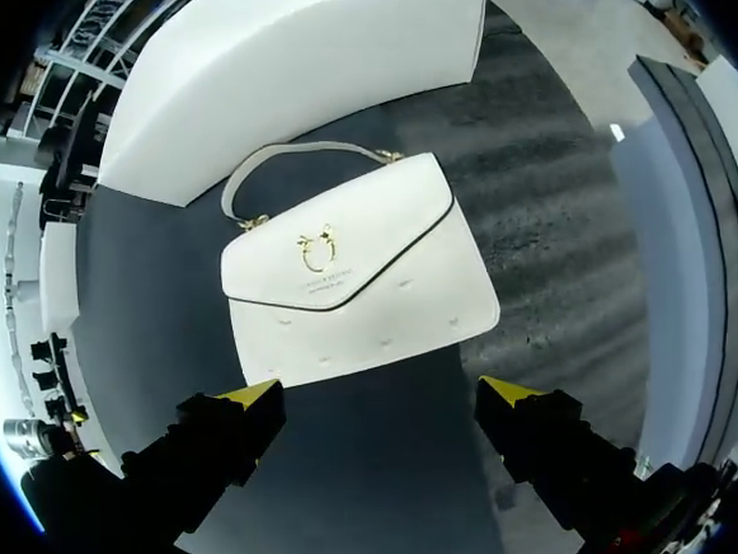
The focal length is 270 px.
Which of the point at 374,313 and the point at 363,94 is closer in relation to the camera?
the point at 374,313

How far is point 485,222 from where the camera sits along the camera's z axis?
0.210 metres

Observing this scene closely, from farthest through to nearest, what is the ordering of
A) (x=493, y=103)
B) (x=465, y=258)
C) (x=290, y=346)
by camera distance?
(x=493, y=103), (x=290, y=346), (x=465, y=258)

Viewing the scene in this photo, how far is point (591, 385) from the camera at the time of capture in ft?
0.587

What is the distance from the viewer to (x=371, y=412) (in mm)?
231

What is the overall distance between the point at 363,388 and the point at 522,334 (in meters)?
0.151

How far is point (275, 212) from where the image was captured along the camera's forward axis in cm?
25.8

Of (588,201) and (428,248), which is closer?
(428,248)

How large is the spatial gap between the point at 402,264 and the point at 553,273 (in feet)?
0.467

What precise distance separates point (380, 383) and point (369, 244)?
0.131m

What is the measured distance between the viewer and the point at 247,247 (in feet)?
0.642

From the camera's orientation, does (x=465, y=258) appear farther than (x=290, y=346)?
No

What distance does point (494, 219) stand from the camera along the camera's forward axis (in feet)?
0.683

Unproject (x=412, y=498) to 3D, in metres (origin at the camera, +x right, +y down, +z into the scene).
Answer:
(0.045, 0.244, 0.219)

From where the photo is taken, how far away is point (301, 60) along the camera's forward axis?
15.7 cm

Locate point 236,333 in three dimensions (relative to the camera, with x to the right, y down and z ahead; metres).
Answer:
(-0.107, 0.045, 0.195)

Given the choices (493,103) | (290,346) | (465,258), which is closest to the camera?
(465,258)

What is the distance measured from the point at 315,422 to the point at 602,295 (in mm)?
312

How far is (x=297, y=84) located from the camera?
0.602ft

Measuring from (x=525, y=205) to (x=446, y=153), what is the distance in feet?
0.278

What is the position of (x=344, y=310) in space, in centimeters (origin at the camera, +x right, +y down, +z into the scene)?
(-1.6, 2.2, 17.3)

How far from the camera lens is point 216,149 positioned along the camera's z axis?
0.225m

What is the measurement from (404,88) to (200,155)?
0.221 metres
